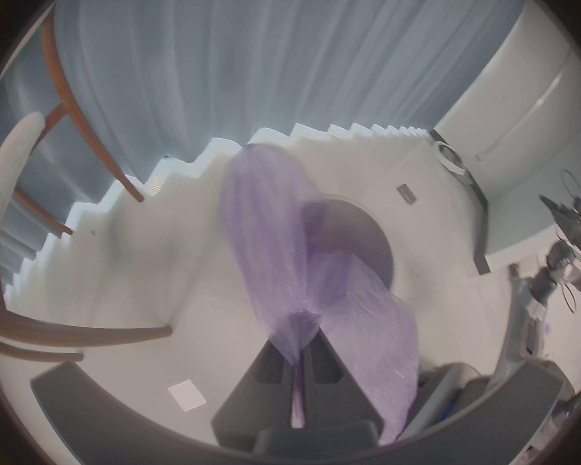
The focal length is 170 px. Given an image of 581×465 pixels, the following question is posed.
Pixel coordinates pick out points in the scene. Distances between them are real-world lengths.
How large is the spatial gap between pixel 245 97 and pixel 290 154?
33.0cm

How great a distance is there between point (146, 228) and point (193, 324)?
33.7cm

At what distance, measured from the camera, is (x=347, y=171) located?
2.357ft

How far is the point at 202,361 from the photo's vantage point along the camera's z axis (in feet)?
1.083

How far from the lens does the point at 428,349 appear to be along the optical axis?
455 mm

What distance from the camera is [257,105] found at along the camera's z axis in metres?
0.503

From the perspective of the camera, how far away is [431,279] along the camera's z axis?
0.587 metres

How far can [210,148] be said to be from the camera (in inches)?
23.56

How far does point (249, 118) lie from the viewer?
0.501m

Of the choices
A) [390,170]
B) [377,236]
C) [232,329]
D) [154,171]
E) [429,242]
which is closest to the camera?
[377,236]

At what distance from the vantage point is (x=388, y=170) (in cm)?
81.1

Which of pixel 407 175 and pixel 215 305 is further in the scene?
pixel 407 175

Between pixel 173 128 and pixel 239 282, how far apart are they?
0.503 m

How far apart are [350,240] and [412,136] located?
1.586 metres

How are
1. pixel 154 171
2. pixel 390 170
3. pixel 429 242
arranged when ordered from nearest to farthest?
pixel 154 171
pixel 429 242
pixel 390 170

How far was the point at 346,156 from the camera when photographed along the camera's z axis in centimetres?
76.7

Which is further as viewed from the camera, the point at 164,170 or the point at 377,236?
the point at 164,170

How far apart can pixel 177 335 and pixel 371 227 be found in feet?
1.770

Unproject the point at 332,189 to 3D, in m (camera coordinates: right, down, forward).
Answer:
(0.171, -0.174, 0.648)

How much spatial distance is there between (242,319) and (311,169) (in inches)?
23.73

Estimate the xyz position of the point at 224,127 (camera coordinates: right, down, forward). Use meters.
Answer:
(-0.248, -0.392, 0.535)

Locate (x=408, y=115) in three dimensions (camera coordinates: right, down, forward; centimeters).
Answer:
(91.1, -90.7, 94.4)

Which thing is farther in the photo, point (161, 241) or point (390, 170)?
point (390, 170)
